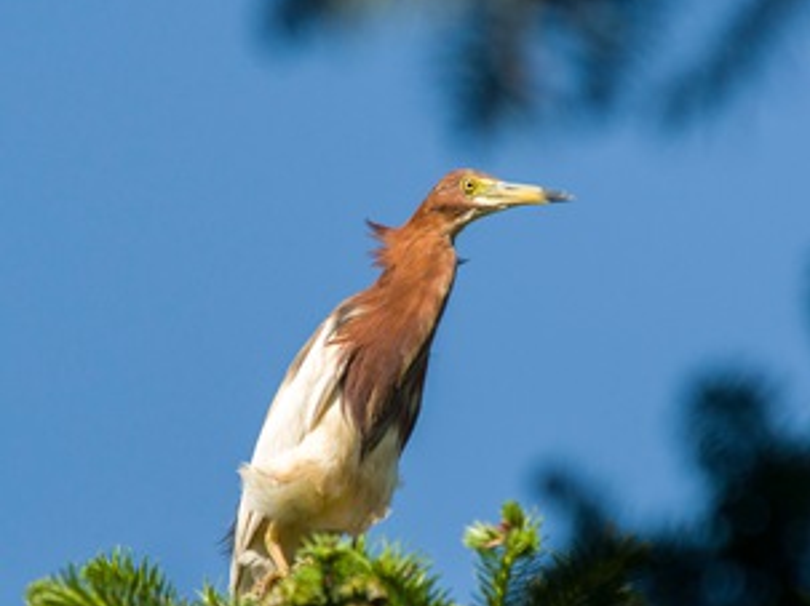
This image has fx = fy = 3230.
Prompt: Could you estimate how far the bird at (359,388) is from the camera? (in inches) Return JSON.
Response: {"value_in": 88.8}

